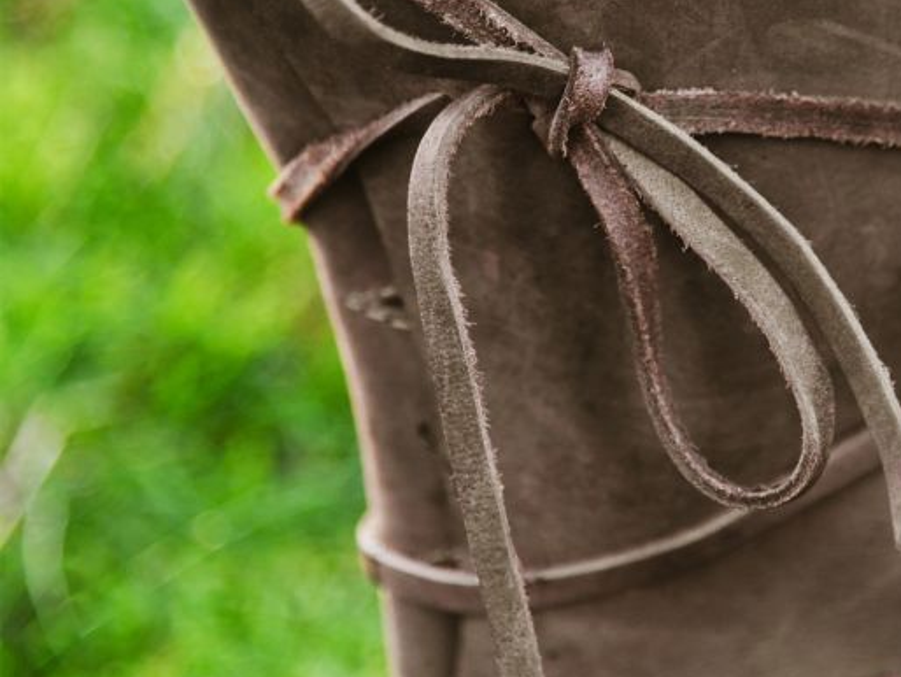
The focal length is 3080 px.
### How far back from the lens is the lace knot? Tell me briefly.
Close to 16.1 in.

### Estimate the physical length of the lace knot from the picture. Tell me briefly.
I'd guess 0.6 in.

